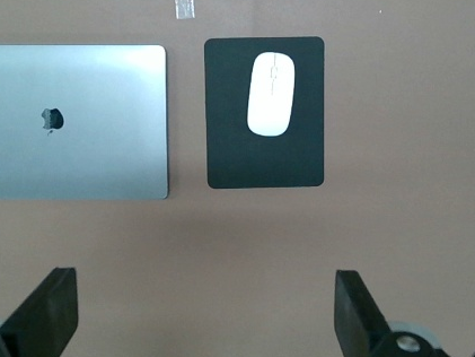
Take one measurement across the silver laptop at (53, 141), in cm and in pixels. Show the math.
Physical size ≈ 20.8 cm
Opposite edges: (53, 45), (53, 198)
Size in the image = 198 - 45 = 153 px
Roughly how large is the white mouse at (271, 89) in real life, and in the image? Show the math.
Physical size ≈ 11.4 cm
Opposite edges: (267, 136), (275, 53)
Size in the image = √((275 - 267)² + (136 - 53)²) = 83 px
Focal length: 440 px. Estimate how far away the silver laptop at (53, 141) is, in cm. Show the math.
Distance = focal length × physical size / size in the image = 440 × 20.8 / 153 = 59.8 cm
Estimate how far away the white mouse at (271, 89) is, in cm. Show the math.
Distance = focal length × physical size / size in the image = 440 × 11.4 / 83 = 60.4 cm
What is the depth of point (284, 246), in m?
0.622
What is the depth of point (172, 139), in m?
0.604
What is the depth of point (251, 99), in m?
0.599
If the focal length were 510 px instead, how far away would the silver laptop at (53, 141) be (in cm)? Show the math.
Distance = focal length × physical size / size in the image = 510 × 20.8 / 153 = 69.3 cm
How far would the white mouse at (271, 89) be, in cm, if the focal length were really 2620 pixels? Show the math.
Distance = focal length × physical size / size in the image = 2620 × 11.4 / 83 = 359.9 cm
